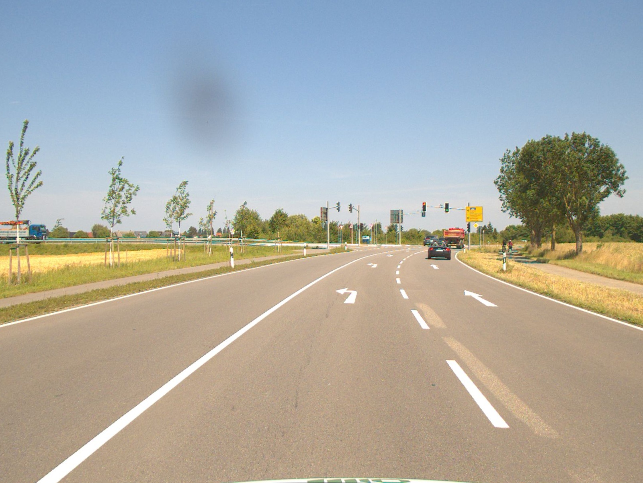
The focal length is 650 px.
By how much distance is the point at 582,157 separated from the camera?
48496mm

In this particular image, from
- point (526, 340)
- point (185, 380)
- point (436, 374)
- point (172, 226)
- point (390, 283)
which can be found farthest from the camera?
point (172, 226)

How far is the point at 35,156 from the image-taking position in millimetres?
26888

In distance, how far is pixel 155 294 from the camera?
56.3ft

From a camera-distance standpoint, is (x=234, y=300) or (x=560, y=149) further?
(x=560, y=149)

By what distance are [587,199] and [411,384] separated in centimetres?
4703

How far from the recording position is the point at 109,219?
35.9m

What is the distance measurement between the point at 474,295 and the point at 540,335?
8.17 m

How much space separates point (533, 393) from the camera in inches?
260

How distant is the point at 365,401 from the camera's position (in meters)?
6.15

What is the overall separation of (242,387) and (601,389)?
378cm

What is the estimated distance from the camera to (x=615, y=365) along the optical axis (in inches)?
321

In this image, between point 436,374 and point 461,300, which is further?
point 461,300

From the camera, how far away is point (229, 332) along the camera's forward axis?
1057 cm

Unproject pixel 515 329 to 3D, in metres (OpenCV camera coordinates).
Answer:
(3.38, 1.47, 11.32)

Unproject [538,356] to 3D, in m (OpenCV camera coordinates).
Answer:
(2.90, 1.47, 8.70)

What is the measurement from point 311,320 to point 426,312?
9.54ft

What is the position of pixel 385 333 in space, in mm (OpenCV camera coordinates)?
(1057, 1448, 10732)

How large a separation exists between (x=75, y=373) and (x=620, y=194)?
4998cm

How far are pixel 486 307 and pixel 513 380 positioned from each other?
8.17m

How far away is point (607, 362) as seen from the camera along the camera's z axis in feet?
27.5

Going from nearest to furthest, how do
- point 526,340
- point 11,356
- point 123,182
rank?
point 11,356, point 526,340, point 123,182

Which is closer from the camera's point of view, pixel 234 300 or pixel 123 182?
pixel 234 300
